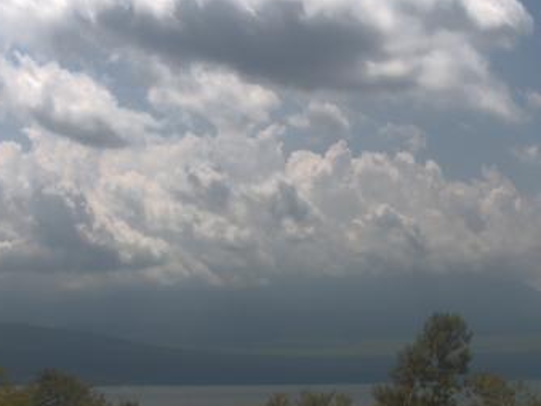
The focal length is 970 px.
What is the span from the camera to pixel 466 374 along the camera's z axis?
32911mm

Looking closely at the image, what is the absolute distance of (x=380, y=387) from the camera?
32.6 m

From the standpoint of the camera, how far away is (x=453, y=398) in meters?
32.5

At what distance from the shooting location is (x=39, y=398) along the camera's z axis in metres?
58.6

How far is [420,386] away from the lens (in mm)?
32007

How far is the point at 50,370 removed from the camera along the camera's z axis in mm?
67243

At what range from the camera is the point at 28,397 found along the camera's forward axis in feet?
103

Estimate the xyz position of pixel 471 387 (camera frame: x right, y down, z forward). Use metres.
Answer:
(7.00, 6.45, 33.77)

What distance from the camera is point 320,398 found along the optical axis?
4900 centimetres

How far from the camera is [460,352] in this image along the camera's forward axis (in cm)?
3213
